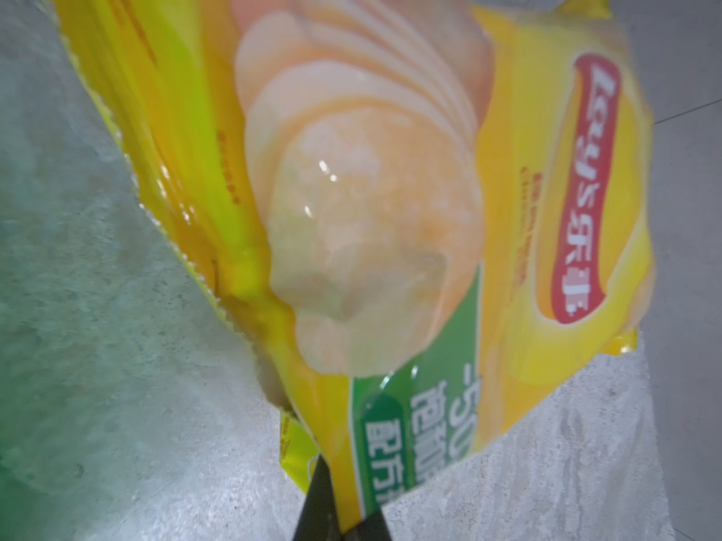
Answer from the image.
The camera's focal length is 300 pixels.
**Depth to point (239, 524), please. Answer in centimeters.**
From the lens, point (239, 524) is about 13.2 centimeters away.

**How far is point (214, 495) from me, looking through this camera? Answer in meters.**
The distance between the lens and point (214, 495) is 0.128 meters.

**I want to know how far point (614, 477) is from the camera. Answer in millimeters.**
Seen from the camera, point (614, 477) lies at a depth of 220 millimeters.

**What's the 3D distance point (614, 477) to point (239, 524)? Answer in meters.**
Point (239, 524) lies at a distance from point (614, 477) of about 0.251 meters.

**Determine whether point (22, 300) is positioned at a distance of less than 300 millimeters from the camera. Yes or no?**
yes

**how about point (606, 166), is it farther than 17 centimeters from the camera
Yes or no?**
no

